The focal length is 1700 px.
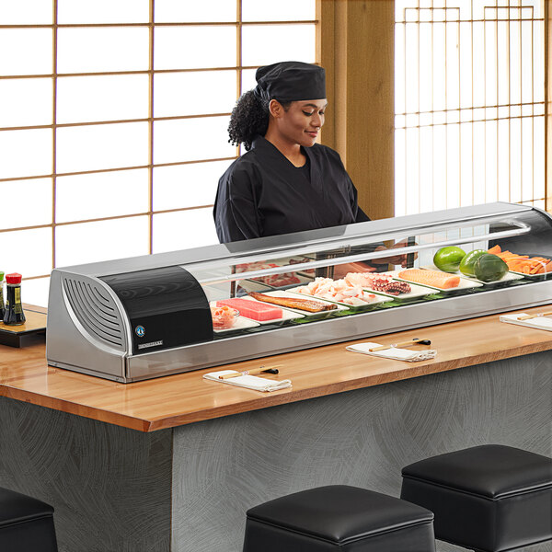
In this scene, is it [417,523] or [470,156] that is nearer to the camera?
[417,523]

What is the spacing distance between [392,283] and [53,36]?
9.46ft

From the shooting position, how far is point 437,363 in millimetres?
4791

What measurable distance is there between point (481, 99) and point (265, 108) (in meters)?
5.25

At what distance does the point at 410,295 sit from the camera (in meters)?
5.42

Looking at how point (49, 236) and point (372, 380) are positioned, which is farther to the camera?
point (49, 236)

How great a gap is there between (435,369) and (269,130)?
2.06m

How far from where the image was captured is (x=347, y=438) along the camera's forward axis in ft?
15.6

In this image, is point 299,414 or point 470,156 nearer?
point 299,414

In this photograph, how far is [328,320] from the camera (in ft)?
16.6

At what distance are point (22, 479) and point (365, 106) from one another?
17.1ft

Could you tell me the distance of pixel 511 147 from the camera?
12.2 m

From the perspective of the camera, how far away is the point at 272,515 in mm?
3861

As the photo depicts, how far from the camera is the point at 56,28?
7740 millimetres

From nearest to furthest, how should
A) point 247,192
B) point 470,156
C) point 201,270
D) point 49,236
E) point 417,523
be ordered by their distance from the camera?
1. point 417,523
2. point 201,270
3. point 247,192
4. point 49,236
5. point 470,156

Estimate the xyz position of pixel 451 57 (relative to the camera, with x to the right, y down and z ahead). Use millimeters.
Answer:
(1147, -1430, 11150)

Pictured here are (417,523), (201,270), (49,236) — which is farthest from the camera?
(49,236)

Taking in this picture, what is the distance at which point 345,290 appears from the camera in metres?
5.26

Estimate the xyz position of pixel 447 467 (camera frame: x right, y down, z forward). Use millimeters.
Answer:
(443, 496, 4403)

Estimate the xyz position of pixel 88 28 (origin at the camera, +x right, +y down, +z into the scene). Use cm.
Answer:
(-87, -116, 795)

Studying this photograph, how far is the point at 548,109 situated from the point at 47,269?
5.53 metres

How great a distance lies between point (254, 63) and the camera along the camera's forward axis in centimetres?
918

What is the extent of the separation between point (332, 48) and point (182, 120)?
1.25 meters
